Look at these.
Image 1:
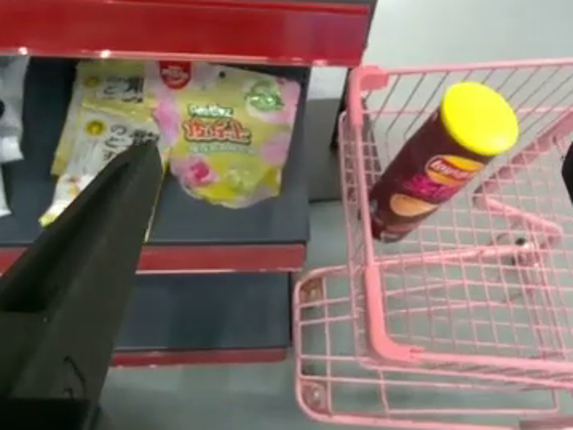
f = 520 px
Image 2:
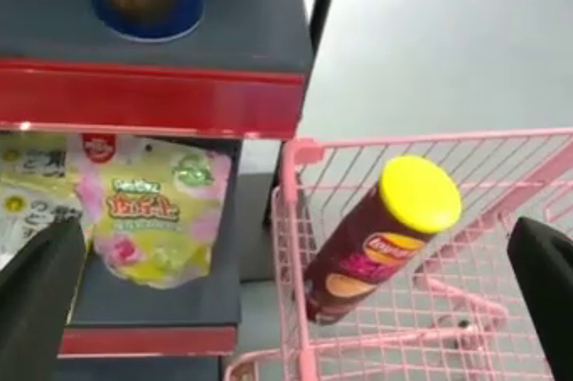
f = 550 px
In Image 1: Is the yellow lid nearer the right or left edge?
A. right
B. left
A
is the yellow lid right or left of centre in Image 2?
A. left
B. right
B
